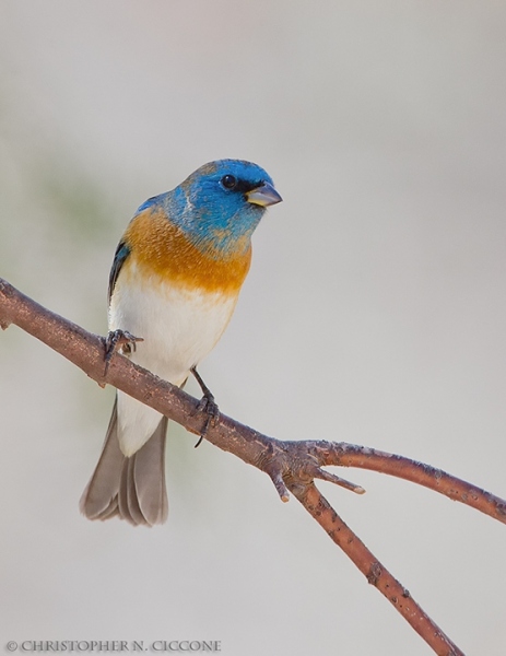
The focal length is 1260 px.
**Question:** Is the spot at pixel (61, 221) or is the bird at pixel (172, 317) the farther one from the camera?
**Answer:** bird at pixel (172, 317)

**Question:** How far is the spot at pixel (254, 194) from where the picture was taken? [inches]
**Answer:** 16.5

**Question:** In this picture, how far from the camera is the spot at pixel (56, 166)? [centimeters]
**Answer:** 37.1

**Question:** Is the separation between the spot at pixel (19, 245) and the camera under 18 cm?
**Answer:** no

